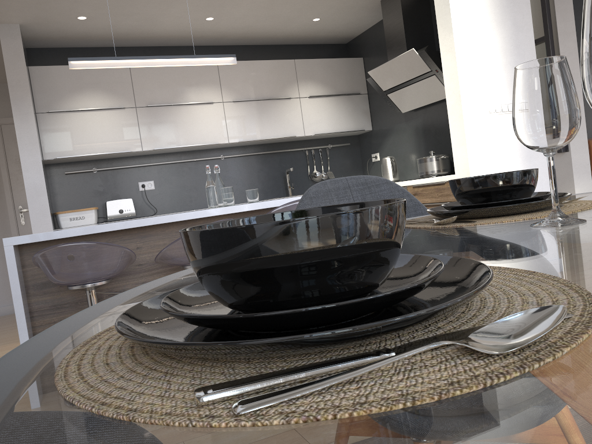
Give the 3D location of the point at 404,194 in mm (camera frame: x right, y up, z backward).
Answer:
(312, 79, -1470)

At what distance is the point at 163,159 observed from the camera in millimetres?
5073

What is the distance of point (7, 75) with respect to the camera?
13.2 feet

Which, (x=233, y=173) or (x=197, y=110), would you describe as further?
(x=233, y=173)

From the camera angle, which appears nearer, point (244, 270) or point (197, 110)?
point (244, 270)

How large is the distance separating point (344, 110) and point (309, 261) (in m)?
5.39

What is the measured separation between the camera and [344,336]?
24cm

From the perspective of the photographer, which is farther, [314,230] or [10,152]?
[10,152]

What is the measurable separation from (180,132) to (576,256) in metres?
4.65

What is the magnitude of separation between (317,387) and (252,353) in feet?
0.14

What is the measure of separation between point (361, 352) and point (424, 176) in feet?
14.3

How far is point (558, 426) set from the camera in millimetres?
172

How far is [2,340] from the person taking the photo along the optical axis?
14.0 feet

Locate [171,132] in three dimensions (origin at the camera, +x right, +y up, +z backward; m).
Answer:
(-1.17, 0.84, -4.79)

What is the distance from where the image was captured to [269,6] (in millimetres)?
4408

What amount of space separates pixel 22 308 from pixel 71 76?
2.69 meters

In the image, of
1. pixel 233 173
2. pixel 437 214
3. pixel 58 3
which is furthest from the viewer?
pixel 233 173

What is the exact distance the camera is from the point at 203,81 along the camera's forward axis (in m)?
4.91

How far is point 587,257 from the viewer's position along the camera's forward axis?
0.45 m

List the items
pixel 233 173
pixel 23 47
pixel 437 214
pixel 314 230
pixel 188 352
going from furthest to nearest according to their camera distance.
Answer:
pixel 233 173 → pixel 23 47 → pixel 437 214 → pixel 314 230 → pixel 188 352

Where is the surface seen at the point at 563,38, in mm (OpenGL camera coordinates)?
(2539, 1739, -4857)

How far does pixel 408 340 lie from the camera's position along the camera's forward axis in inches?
11.1

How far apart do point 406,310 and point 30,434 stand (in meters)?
0.21
